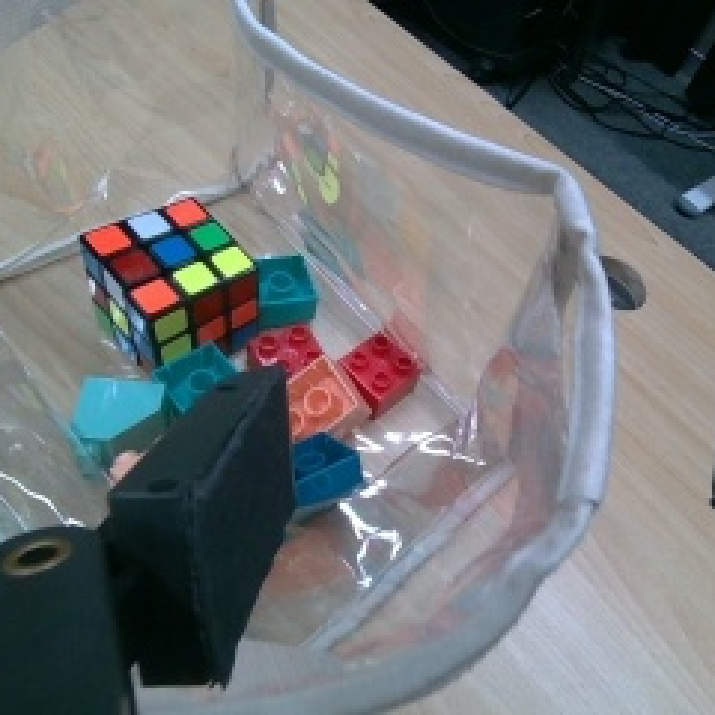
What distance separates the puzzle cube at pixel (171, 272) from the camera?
28.1cm.

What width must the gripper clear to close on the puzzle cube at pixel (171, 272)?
7.9cm.

